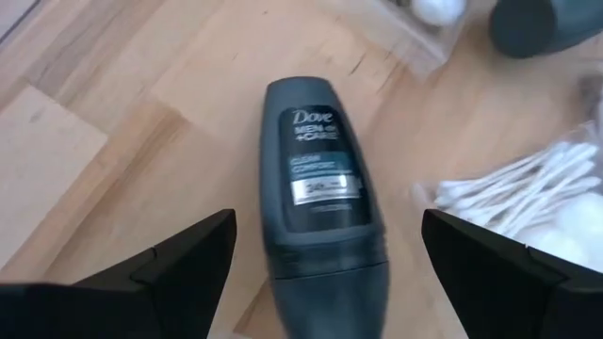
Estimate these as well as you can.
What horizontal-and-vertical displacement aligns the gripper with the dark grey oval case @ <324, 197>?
left 3 millimetres and up 11 millimetres
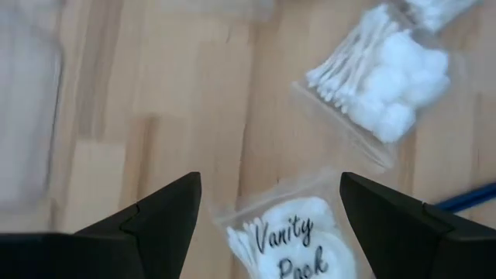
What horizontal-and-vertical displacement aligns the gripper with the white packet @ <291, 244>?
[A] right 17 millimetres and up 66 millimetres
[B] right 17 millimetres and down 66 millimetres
B
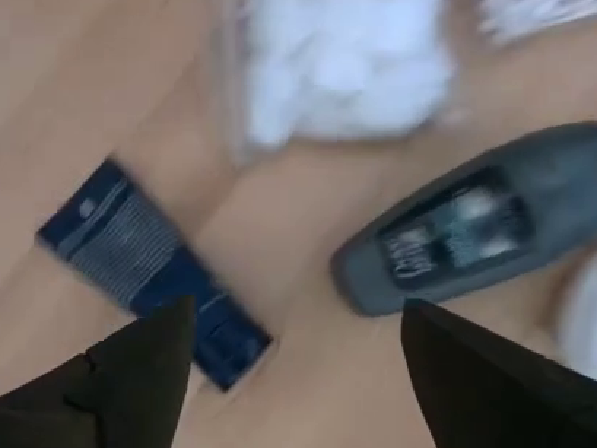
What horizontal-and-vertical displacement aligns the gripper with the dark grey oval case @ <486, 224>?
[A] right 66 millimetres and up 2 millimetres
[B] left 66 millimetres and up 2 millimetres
A
